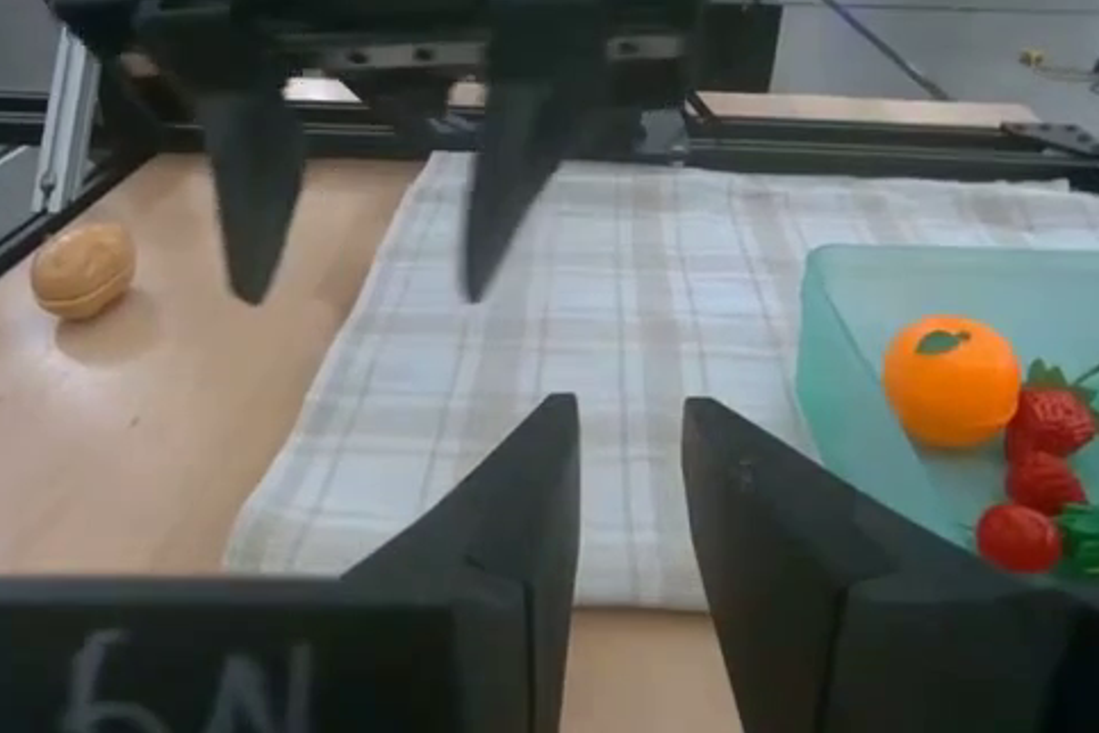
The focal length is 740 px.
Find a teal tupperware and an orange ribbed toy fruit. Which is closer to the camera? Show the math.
Teal tupperware: at (1086, 308), depth ≈ 33.9 cm
Orange ribbed toy fruit: at (949, 365), depth ≈ 29.4 cm
Depths: 29.4 < 33.9
Closer: orange ribbed toy fruit
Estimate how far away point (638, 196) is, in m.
0.509
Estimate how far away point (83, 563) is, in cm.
27.0
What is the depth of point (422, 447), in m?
0.314
